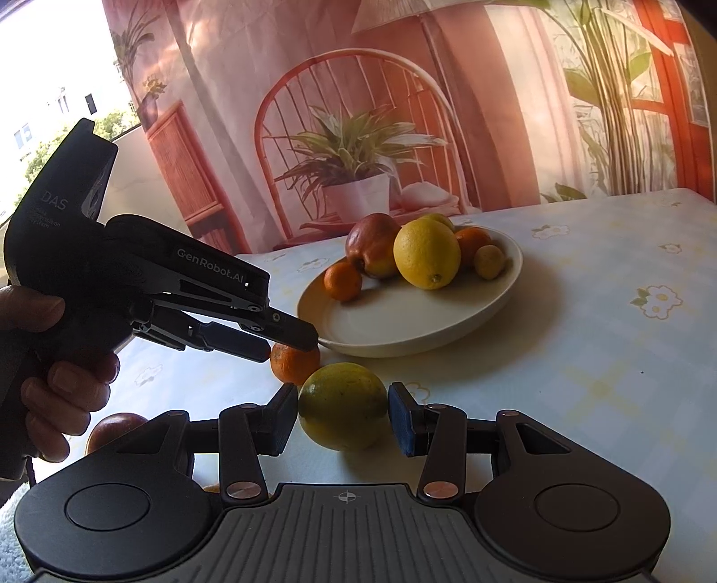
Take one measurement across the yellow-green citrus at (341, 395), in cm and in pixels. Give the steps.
Actual size ≈ 4.0 cm
Opposite edges: (339, 362), (347, 452)
Apparent size = √((347 − 339)² + (452 − 362)²) = 90 px
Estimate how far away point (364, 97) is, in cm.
48.1
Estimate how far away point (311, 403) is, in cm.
13.5
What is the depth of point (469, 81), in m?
0.405
